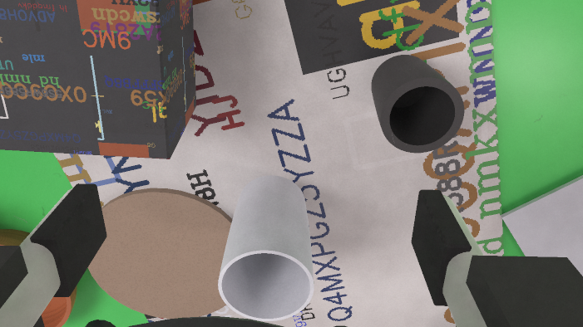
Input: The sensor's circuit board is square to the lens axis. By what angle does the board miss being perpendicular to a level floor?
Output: 60°
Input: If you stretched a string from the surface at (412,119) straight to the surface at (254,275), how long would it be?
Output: 0.11 m
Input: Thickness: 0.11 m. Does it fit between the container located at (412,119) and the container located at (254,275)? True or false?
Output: false
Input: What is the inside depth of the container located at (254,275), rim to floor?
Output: 0.05 m
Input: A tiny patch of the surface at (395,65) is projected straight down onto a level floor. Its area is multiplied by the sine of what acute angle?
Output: 4°
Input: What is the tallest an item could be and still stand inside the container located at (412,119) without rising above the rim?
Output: 0.04 m
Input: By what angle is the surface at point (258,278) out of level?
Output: 89°
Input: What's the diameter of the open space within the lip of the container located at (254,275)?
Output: 0.04 m
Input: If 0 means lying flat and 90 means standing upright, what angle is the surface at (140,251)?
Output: 0°
